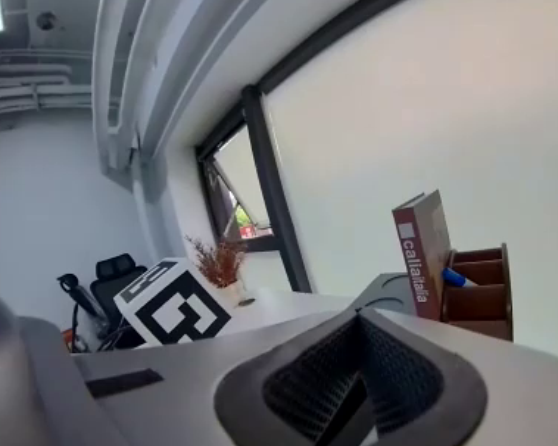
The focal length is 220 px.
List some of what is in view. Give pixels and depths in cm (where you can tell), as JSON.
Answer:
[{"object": "book", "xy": [420, 255], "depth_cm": 24.2}, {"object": "wooden organizer", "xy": [480, 281]}]

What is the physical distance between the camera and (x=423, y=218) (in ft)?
0.822

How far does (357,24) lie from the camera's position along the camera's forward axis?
2.178 ft

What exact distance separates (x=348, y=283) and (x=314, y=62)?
1.087 meters

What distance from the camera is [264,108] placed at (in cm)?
119.5

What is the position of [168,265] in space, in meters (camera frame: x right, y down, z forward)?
(-0.092, 0.035, 0.189)

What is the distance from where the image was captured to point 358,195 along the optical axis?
0.882m

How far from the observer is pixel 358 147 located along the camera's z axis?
82.5cm

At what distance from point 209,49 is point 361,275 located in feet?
4.430

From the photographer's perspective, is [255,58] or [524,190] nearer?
[524,190]

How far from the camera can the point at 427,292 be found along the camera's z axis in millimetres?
246

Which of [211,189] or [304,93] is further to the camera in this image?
[211,189]

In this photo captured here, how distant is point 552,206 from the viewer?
322 millimetres

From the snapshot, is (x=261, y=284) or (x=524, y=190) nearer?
(x=524, y=190)

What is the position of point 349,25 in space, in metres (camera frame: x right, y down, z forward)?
(0.223, -0.801, 0.676)

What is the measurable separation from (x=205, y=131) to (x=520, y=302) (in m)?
2.085

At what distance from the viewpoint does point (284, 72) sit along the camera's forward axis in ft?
3.298

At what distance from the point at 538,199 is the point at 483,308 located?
51.2 cm
